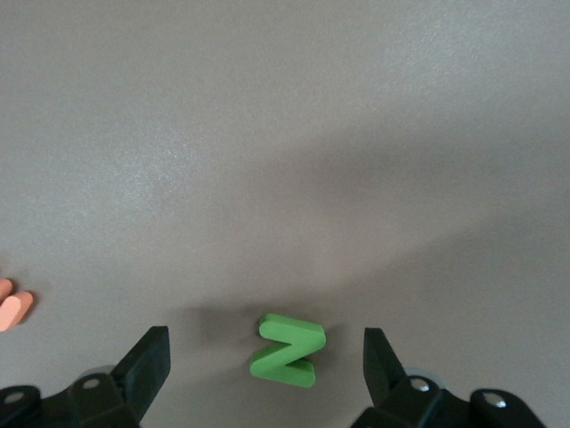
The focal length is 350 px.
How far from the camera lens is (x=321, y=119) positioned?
0.508 feet

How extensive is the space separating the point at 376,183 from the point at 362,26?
0.225 ft

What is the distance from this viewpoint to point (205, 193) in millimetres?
160

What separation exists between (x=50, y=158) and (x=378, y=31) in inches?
6.29

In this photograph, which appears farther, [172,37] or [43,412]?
[172,37]

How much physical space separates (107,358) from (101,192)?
0.08 m

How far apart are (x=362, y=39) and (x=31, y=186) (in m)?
0.17

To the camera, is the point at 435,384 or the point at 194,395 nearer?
the point at 435,384

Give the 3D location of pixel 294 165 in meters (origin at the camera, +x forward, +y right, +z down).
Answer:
(0.158, 0.003, -0.024)

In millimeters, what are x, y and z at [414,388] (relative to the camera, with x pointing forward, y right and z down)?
(104, 38, 52)

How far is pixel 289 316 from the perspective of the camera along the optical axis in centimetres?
16.8

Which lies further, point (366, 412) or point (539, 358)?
point (539, 358)

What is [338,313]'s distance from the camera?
16.8cm

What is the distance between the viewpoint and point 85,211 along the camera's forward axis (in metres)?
0.16

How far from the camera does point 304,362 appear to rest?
16.9cm

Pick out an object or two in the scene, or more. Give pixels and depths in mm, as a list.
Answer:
- green letter (289,350): 162 mm

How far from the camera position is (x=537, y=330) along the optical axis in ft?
0.55

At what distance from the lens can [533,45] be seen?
150mm
